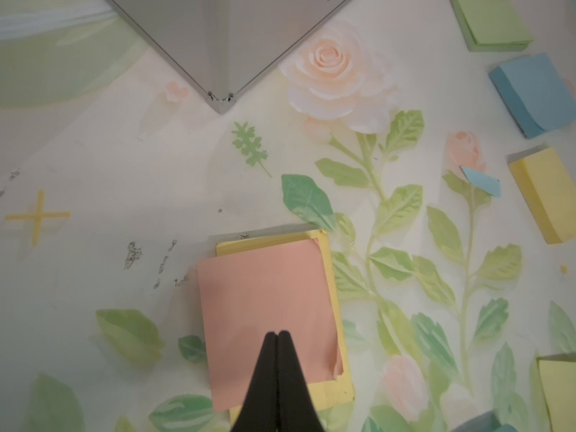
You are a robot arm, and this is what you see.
| range to point <323, 223> | 19 cm |
| point <490, 410> depth estimate | 19 cm |
| point <312, 169> distance from lens | 19 cm |
| measured depth of point <420, 364> | 18 cm |
| point-to-point distance point <190, 67>–point <490, 410> | 32 cm |
